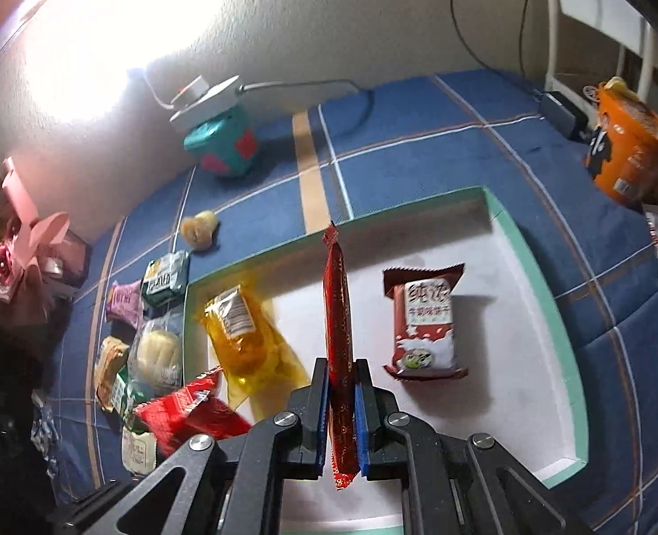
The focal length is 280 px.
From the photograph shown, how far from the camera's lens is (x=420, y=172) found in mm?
257

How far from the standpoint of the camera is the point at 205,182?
385mm

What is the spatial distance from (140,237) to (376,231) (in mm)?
398

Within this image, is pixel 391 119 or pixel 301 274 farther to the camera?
pixel 391 119

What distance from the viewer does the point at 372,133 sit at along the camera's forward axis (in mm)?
310

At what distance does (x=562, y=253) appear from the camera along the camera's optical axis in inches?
6.83

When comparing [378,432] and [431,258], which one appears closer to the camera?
[378,432]

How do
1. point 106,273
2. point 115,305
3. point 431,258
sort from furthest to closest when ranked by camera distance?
point 106,273
point 115,305
point 431,258

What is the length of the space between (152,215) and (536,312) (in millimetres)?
541

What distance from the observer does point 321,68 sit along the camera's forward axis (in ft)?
1.106

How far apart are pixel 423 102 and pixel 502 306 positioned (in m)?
0.297

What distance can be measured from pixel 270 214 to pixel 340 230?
0.346 ft

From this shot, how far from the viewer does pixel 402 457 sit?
63 millimetres

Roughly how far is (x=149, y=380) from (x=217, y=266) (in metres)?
0.141

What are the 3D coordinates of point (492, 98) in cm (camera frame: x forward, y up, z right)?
(28.9, 25.0, 23.0)

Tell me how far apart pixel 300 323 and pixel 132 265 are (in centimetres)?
33.5

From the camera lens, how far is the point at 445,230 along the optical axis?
8.54 inches

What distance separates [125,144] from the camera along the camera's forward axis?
34.9 cm

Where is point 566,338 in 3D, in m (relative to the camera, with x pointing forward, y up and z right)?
(0.122, -0.041, 0.151)

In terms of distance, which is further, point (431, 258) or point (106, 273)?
point (106, 273)

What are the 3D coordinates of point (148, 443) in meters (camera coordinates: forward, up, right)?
(0.191, -0.172, -0.186)

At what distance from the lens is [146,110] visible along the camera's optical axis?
31.7cm

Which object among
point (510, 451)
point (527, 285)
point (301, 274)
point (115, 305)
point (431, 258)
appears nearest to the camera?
point (510, 451)
